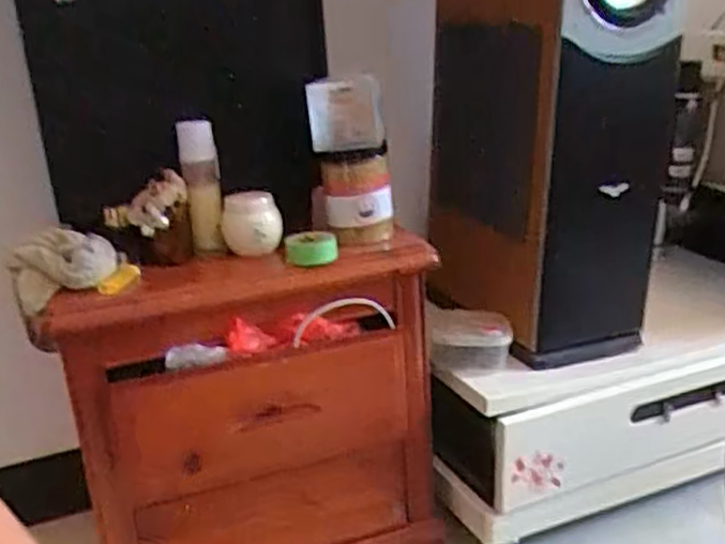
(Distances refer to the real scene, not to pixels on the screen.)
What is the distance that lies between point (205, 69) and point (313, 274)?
35.4cm

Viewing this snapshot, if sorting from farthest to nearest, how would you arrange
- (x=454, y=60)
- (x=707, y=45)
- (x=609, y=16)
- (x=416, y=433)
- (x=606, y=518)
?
(x=707, y=45)
(x=606, y=518)
(x=416, y=433)
(x=609, y=16)
(x=454, y=60)

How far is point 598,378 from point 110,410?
2.083 ft

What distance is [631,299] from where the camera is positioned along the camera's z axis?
1.617m

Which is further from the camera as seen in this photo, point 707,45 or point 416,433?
point 707,45

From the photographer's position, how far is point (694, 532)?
1118 mm

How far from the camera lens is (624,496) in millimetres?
1109

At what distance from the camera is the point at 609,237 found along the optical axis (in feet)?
4.976

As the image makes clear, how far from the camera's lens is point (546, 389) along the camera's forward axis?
1015 millimetres

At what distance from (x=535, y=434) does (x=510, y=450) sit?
0.044 m

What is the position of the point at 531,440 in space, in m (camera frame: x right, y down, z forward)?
(0.223, 0.222, 1.011)

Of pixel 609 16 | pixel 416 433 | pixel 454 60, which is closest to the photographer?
pixel 454 60

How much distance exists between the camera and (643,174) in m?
1.341

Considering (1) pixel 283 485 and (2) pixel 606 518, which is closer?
(1) pixel 283 485

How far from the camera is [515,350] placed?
1.093 m

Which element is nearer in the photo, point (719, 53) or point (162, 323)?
point (162, 323)

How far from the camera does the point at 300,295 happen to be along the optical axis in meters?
0.896

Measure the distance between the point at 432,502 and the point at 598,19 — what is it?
2.290 ft

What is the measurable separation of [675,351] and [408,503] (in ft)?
1.486

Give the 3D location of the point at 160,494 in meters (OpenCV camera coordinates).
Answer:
(-0.235, 0.258, 0.889)

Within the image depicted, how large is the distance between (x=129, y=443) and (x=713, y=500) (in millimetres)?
846

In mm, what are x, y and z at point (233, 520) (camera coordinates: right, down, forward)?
(-158, 306, 941)

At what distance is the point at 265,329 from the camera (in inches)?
34.62
